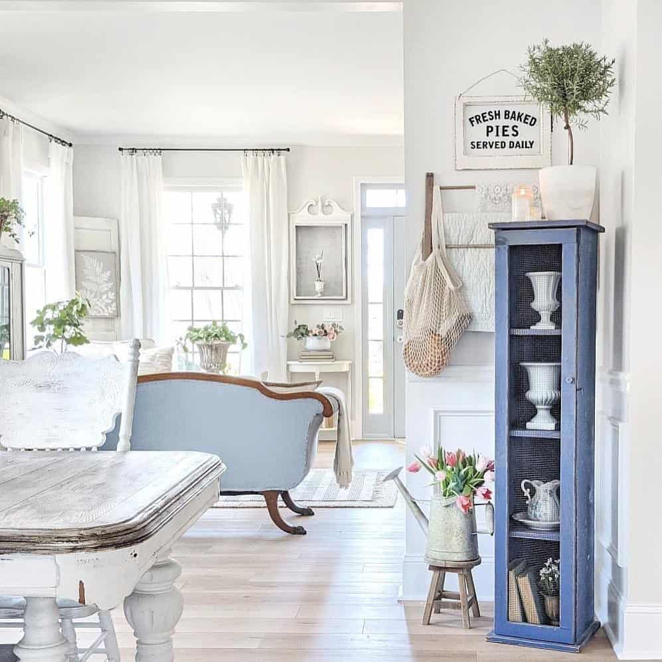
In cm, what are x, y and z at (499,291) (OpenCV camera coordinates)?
(62, -15, 321)

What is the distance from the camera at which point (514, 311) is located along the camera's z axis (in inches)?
127

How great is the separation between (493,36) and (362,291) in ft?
15.5

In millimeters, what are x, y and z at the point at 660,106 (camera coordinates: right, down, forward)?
(1134, -773, 2994)

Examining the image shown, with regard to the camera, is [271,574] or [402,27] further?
[402,27]

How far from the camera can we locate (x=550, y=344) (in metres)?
3.21

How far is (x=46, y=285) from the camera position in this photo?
7.53 meters

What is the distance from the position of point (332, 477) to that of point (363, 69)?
2953 millimetres

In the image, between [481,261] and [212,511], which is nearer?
[481,261]

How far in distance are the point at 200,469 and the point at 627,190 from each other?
1.92 m

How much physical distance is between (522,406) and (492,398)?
425 mm

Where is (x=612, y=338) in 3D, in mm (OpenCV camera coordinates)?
(1075, 30, 3320)

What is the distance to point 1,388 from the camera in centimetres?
237

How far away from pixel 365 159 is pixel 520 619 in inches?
226

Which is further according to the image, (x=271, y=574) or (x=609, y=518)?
(x=271, y=574)

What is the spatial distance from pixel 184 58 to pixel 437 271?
3.01 metres

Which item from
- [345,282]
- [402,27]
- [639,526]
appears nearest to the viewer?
[639,526]

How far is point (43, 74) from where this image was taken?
6.07m

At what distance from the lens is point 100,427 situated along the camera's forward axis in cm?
235

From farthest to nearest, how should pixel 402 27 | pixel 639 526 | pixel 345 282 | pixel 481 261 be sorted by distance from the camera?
pixel 345 282 → pixel 402 27 → pixel 481 261 → pixel 639 526

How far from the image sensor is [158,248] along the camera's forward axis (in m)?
8.15

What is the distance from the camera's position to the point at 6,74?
20.0 feet

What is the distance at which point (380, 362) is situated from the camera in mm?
8344
